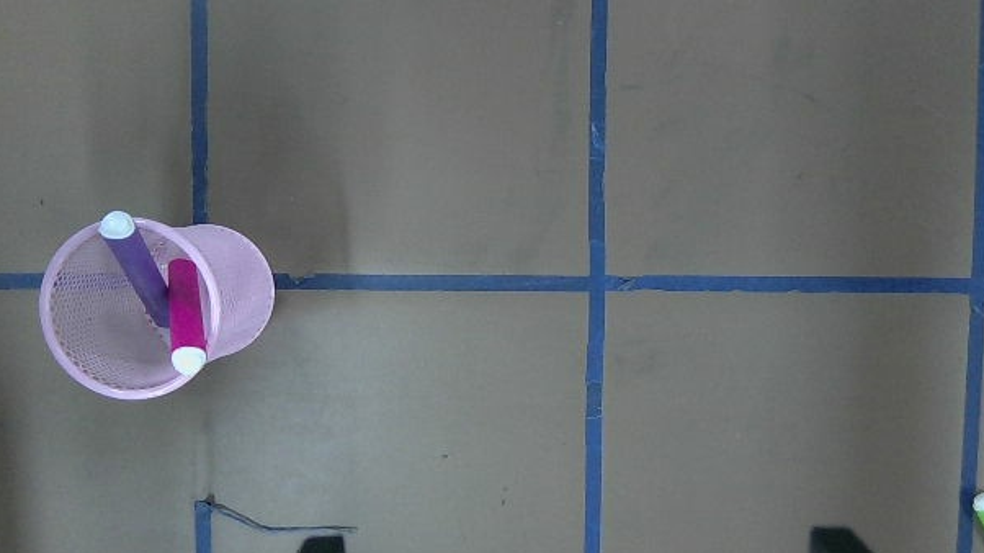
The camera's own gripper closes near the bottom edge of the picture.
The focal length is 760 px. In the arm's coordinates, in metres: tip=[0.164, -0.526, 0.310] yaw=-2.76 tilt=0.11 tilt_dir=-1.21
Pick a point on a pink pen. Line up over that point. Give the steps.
Pink pen: at (183, 283)
Spot straight below the gripper: (537, 367)
Offset right in the picture: about -0.180 m
Offset up in the picture: about 0.058 m
Picture right, in the arm's axes = (cos(yaw), sin(yaw)) = (cos(-2.76), sin(-2.76)) = (-0.928, -0.372)
Picture up, in the arm's axes = (-sin(yaw), cos(yaw)) = (0.372, -0.928)
Move = offset right * picture right + offset up * picture up = -0.180 * (-0.928, -0.372) + 0.058 * (0.372, -0.928) = (0.189, 0.013) m
Goal = tip + move = (0.164, -0.526) + (0.189, 0.013) = (0.353, -0.513) m
Distance to move = sqrt(0.189^2 + 0.013^2) = 0.189 m
Lined up before the move (within 0.02 m)? 0.189 >= 0.02, so no
